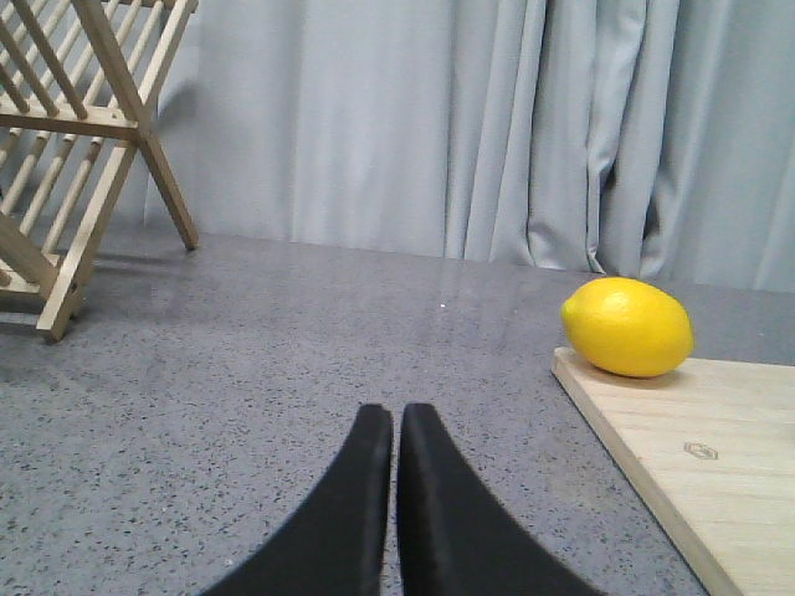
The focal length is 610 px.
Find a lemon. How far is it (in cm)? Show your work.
Pixel: (627, 328)
Edge pixels: (612, 371), (642, 281)
Size in pixels = √((642 − 612)² + (371 − 281)²) = 95 px
Actual size ≈ 6.2 cm
Distance from the camera = focal length × actual size / size in pixels = 610 × 6.2 / 95 = 39.8 cm
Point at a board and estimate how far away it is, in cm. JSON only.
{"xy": [699, 435], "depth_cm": 34.9}
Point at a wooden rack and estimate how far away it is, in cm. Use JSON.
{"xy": [103, 52], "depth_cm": 43.2}
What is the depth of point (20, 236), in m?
0.380
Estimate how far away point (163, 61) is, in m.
0.562
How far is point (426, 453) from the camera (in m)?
0.092
